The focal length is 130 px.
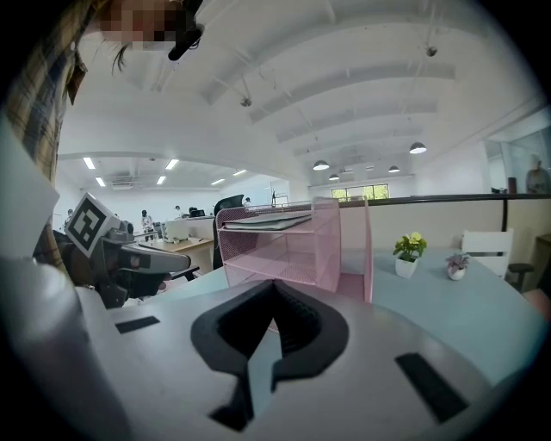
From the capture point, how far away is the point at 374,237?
23.00 inches

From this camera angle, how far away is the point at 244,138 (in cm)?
315.5

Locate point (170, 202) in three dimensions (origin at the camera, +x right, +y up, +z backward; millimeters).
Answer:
(-4471, 618, -4657)

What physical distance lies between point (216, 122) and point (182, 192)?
3.888 meters

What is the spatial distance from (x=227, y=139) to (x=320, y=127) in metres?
2.714

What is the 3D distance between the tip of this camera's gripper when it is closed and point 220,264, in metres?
1.019

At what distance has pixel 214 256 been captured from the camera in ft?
3.280

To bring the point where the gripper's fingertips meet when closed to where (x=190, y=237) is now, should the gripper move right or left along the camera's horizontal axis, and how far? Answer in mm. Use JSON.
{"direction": "left", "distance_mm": 1119}

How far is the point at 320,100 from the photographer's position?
8.030 feet

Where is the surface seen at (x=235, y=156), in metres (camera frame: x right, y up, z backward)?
(-0.993, 1.531, -3.022)

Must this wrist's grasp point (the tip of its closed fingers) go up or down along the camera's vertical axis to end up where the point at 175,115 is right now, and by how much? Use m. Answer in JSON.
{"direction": "up", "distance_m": 1.972}

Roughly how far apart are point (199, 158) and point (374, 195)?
6.442 metres

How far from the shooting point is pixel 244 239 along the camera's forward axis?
342 millimetres

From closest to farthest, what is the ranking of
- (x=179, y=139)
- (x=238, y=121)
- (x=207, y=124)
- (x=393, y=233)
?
(x=393, y=233), (x=179, y=139), (x=207, y=124), (x=238, y=121)

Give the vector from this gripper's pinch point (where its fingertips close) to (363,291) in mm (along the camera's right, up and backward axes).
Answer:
(286, -181, -224)

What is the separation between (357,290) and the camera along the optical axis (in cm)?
34.3

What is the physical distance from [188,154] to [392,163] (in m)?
6.820

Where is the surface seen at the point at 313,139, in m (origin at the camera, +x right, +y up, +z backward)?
(1.303, 2.636, -3.913)

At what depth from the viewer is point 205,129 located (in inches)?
90.00

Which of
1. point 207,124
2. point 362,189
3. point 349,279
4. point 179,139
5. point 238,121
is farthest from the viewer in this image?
point 362,189

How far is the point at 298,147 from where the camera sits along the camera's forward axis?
4.439m

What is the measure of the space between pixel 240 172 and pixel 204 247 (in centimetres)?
455.3

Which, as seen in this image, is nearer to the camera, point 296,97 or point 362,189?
point 296,97

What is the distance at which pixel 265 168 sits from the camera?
3.882 m

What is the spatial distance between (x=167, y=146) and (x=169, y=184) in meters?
3.876

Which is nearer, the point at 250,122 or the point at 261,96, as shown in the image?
the point at 261,96

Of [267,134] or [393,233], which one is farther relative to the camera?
[267,134]
